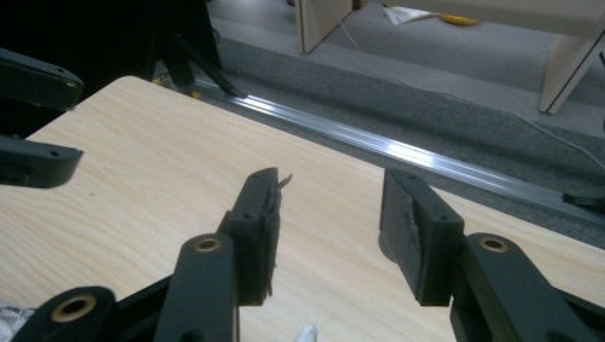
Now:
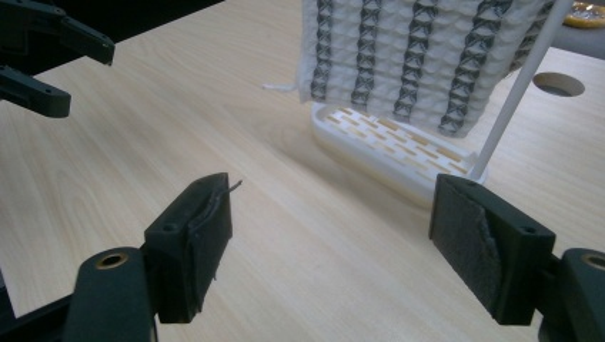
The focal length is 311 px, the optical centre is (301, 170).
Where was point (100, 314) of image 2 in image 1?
on the gripper
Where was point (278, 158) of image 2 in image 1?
out of view
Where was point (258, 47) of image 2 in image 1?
[76, 221]
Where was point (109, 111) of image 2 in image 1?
out of view
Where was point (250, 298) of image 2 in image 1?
out of view
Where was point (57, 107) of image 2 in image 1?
moved
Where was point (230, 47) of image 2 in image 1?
[39, 225]
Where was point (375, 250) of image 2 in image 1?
out of view
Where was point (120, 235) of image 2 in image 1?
out of view
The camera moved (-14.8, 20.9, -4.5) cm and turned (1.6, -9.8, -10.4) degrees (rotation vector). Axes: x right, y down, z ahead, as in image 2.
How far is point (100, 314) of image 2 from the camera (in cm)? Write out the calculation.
Same point in image 1: it moves with the camera, so can't triangulate
Depth ~ 5.0 cm
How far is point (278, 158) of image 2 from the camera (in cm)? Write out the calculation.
Same point in image 1: out of view, so can't triangulate
Depth ~ 30.1 cm
